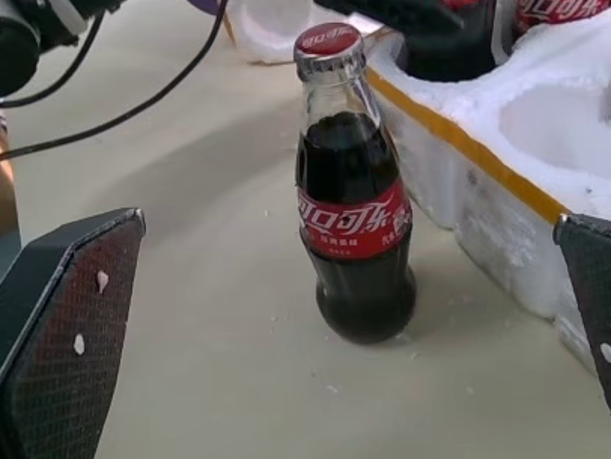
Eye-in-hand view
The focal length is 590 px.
the cola bottle at pixel (352,197) aperture needed - 4.7 cm.
